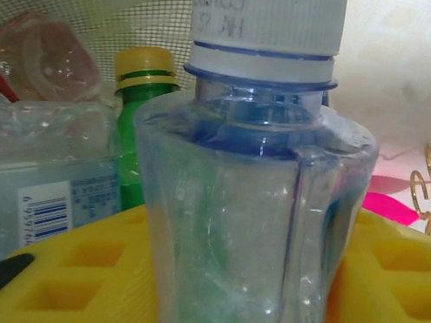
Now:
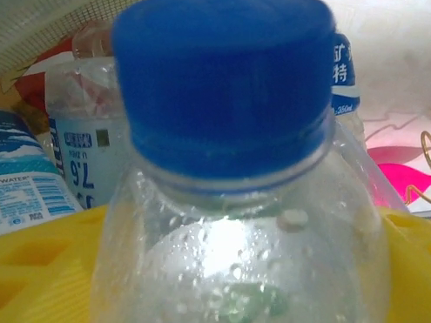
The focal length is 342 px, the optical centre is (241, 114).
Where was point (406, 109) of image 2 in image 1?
[398, 141]
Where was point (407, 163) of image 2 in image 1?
[392, 194]
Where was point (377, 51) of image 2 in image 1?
[375, 79]
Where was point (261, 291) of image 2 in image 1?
out of view
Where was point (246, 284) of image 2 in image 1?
out of view
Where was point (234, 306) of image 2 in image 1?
out of view
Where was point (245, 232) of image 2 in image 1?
out of view
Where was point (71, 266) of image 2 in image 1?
on the gripper
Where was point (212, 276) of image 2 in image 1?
out of view
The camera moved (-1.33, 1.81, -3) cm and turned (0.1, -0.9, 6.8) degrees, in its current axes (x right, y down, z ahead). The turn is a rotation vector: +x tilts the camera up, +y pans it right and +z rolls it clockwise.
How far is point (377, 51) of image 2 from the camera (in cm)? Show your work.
Same point in image 1: (375, 79)
Lens distortion: small
Corrected for the turn = (375, 79) rotated by (-0.1, 0.9, -6.8) degrees = (376, 63)
Disparity in y = 63 − 51 = 12 px
Pixels from centre = 63 − 114 = -51 px
Depth = (focal length × move down − pixels from centre × move ahead) / disparity = (342 × 1.81 − (-51) × (-3)) / 12 = (619.02 − 153) / 12 = 466.02 / 12 = 38.8 cm
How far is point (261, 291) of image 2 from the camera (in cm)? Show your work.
Same point in image 1: out of view, so can't triangulate
Estimated depth ≈ 6.8 cm
